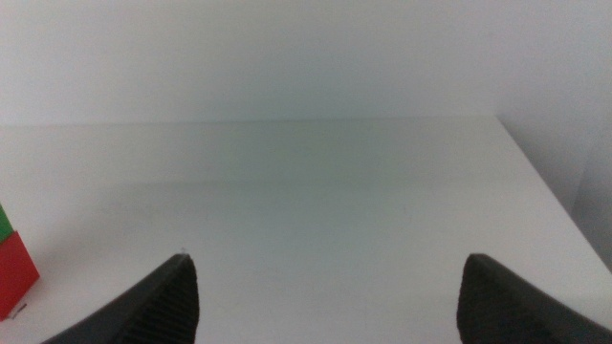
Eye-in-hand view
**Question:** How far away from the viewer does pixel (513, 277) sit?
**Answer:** 100 millimeters

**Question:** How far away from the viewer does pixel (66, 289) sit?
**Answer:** 371 millimeters

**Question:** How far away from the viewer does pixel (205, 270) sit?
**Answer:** 385 millimeters

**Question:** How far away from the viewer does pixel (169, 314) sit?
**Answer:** 98 millimeters

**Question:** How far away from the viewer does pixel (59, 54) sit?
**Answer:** 635 millimeters

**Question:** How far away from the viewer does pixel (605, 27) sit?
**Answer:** 560 millimeters

